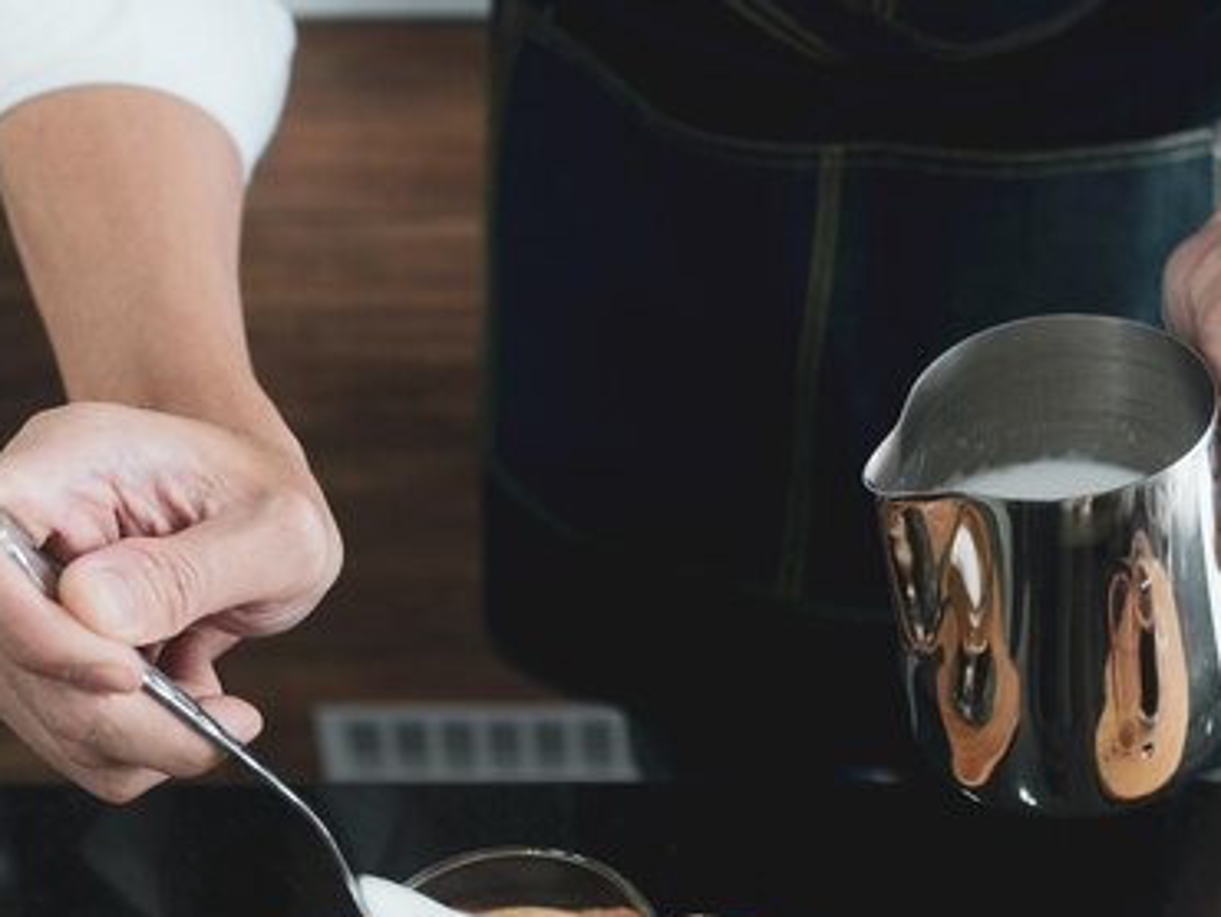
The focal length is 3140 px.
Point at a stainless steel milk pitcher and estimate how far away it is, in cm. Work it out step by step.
Position in the image: (1060, 562)
Opposite edges: (1047, 318), (1074, 813)
Apparent span = sqrt((1074 - 1047)^2 + (813 - 318)^2) = 496 px
Physical span: about 11.7 cm
Distance from the camera = focal length * physical span / apparent span = 3140 * 11.7 / 496 = 74.1 cm
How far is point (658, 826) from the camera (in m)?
0.890
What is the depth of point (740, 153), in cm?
96.2
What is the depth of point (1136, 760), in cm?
74.8
